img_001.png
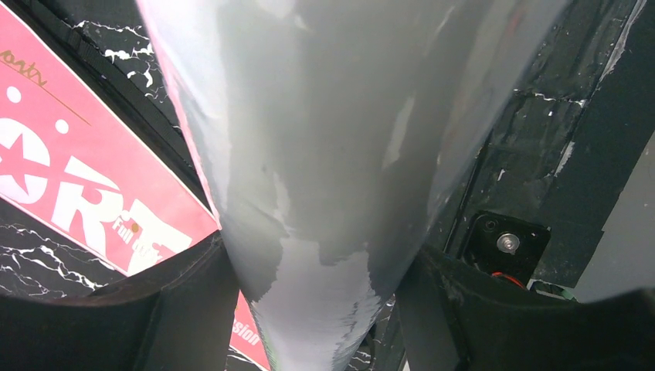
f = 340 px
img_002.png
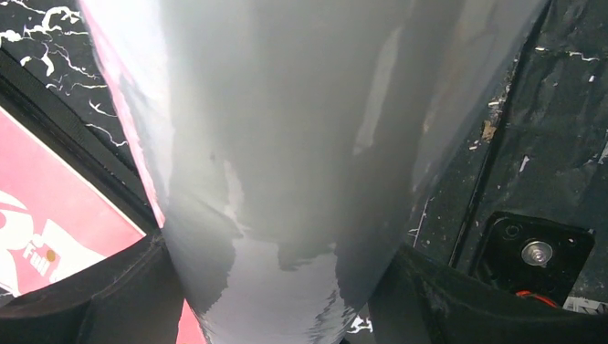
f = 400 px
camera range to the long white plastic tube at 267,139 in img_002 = 55 mm
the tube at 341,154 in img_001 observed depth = 55 mm
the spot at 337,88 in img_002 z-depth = 51 mm
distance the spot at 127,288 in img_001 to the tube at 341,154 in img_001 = 59 mm
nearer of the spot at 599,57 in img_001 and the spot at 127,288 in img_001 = The spot at 127,288 in img_001
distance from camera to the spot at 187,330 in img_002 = 353 mm
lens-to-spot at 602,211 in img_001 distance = 298 mm
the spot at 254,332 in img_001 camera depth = 403 mm
